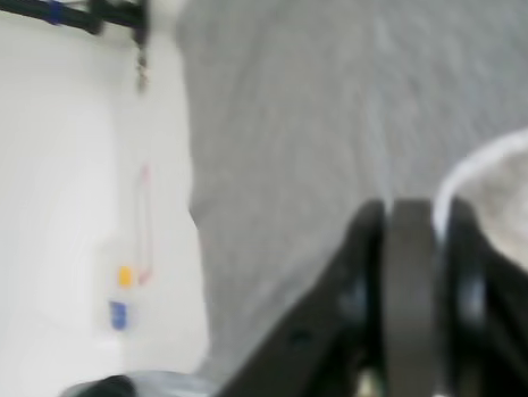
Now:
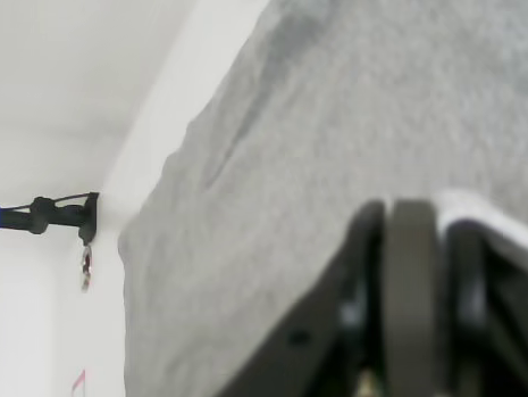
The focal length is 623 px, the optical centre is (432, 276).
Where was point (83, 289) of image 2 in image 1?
[140, 93]
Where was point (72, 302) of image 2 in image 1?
[130, 106]
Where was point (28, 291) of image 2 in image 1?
[89, 107]
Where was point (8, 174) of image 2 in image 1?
out of view
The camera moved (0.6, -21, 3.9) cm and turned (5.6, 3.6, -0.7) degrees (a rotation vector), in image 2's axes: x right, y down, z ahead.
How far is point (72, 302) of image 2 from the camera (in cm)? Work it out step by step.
Same point in image 1: (130, 106)
Lens distortion: small
With the camera's turn undone = (130, 106) rotated by (-5.6, -3.6, 0.7) degrees = (89, 162)
Parallax in y = 162 − 302 = -140 px
Pixels from centre = 162 − 276 = -114 px
Depth = (focal length × move down − pixels from centre × move ahead) ÷ parallax = (623 × (-21) − (-114) × 3.9) ÷ (-140) = (-13083 − (-444.6)) ÷ (-140) = -12638.4 ÷ (-140) = 90.3 cm
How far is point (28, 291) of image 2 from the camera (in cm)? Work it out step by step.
Same point in image 1: (89, 107)
Lens distortion: small
With the camera's turn undone = (89, 107) rotated by (-5.6, -3.6, 0.7) degrees = (46, 161)
Parallax in y = 161 − 291 = -130 px
Pixels from centre = 161 − 276 = -115 px
Depth = (focal length × move down − pixels from centre × move ahead) ÷ parallax = (623 × (-21) − (-115) × 3.9) ÷ (-130) = (-13083 − (-448.5)) ÷ (-130) = -12634.5 ÷ (-130) = 97.2 cm
